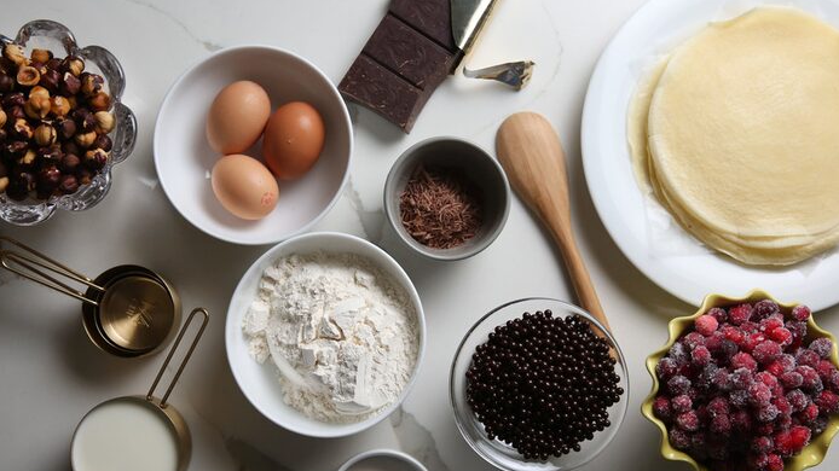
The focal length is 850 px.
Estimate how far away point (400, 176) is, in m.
0.693
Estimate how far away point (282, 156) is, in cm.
67.2
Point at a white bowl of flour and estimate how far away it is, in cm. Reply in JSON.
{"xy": [325, 333], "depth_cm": 63.5}
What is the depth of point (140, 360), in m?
0.716
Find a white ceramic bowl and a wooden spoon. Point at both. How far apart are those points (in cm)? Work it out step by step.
White ceramic bowl: at (267, 372), depth ≈ 67.9 cm
Wooden spoon: at (545, 192), depth ≈ 70.0 cm
Offset across the image ≈ 27.0 cm
Depth offset = 70.0 − 67.9 = 2.1 cm
Total distance = √(offset across the image² + depth offset²) = √(27.0² + 2.1²) = 27.1 cm
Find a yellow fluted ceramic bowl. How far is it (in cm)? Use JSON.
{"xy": [791, 464], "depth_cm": 61.8}
